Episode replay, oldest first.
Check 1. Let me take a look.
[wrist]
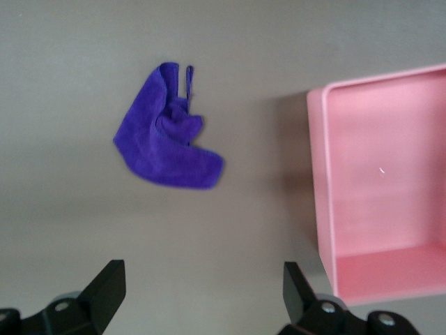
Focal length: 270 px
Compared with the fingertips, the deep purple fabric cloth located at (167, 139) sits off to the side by 0.068 metres to the left.
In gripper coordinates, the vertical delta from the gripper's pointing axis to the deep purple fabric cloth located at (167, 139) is 0.074 metres up.
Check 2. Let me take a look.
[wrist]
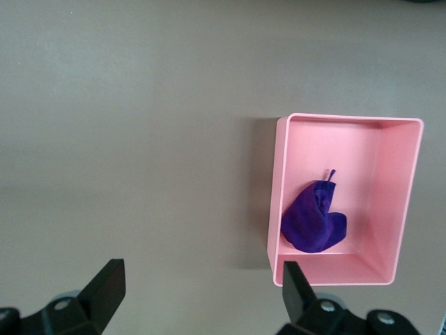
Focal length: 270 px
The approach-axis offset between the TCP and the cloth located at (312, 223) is 0.355 metres.
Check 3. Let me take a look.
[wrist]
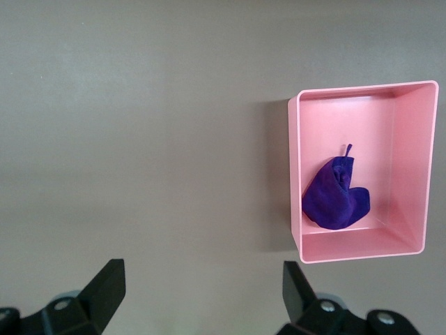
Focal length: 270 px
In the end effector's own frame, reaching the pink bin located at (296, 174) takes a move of 0.149 metres to the right, 0.008 metres up and 0.345 metres forward.
